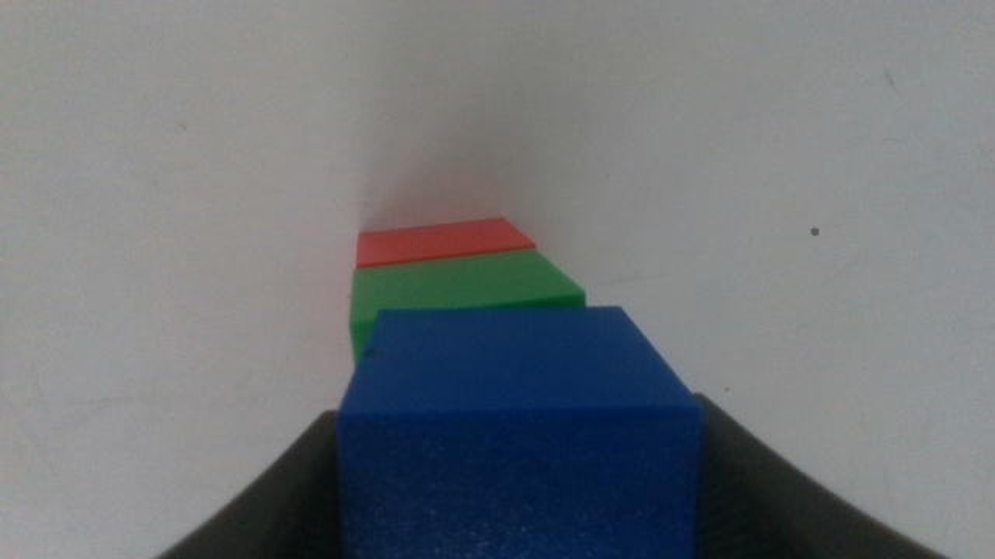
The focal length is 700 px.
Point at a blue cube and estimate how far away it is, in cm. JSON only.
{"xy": [520, 413], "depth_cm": 10.2}
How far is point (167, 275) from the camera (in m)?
0.228
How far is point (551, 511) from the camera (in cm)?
10.2
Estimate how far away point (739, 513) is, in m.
0.090
